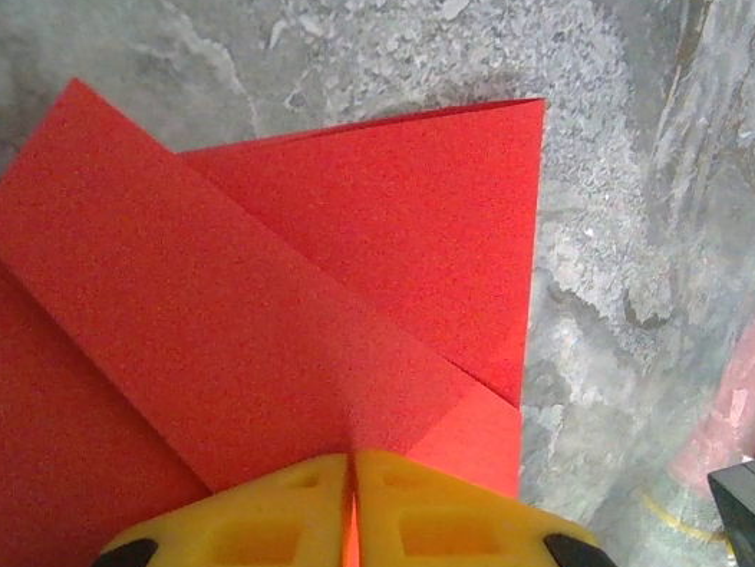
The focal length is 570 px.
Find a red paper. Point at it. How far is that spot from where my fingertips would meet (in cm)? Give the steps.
Where the fingertips would meet: pixel (345, 479), depth ≈ 9.3 cm
Red paper: pixel (238, 349), depth ≈ 7.2 cm
Ahead = object depth − fingertip depth = 7.2 − 9.3 = -2.1 cm
Right of the fingertips ≈ -1.4 cm
Down from the fingertips ≈ -2.5 cm
Straight-line distance = √(ahead² + right² + down²) = √((-2.1)² + (-1.4)² + (-2.5)²) = 3.6 cm
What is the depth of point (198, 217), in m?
0.064
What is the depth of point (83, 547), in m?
0.065
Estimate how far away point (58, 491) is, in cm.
6.2
